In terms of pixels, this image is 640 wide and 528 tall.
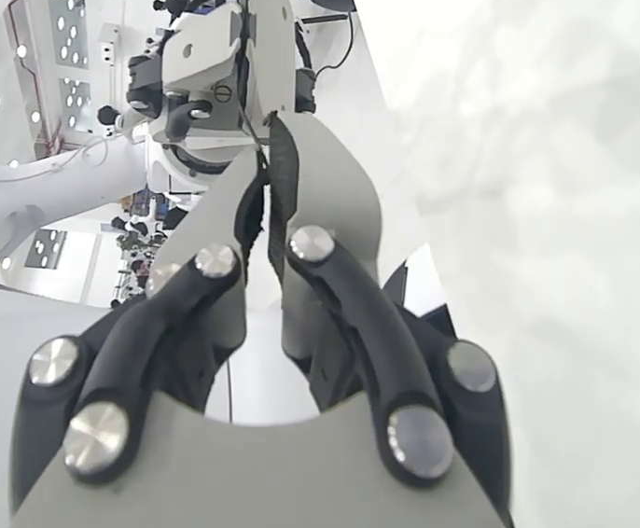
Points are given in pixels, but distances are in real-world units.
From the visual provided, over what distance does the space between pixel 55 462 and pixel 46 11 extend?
628.8 cm

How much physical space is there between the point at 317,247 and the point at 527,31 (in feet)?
0.771

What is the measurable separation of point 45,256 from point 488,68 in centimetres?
555.0

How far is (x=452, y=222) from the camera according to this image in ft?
0.978

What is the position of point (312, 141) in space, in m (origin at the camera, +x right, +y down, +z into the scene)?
(-0.001, -0.033, 0.106)

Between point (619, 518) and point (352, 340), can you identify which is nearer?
point (352, 340)

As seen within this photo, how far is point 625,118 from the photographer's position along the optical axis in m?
0.194

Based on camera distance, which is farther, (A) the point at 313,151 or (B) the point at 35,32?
(B) the point at 35,32

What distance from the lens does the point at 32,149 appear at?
5.312 meters

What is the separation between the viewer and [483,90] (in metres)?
0.268

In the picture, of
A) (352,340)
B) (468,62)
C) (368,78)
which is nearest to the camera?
(352,340)

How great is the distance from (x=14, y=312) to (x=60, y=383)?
1.435 ft

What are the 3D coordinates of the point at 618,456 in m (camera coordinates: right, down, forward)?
(0.120, 0.072, 0.212)

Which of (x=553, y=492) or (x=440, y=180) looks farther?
(x=440, y=180)

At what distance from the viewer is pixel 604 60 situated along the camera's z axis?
0.199 meters

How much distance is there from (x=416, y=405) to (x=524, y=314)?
202 mm

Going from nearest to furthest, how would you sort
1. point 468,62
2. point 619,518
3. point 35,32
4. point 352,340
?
point 352,340
point 619,518
point 468,62
point 35,32

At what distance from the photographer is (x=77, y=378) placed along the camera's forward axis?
2.82 inches

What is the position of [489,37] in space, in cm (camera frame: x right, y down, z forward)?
(11.4, -15.0, 26.1)

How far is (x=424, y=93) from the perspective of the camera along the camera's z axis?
1.063 feet

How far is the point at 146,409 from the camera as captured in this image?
0.069 metres

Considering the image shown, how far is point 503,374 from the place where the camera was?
0.865 ft

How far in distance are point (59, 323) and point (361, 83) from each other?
1.879 meters
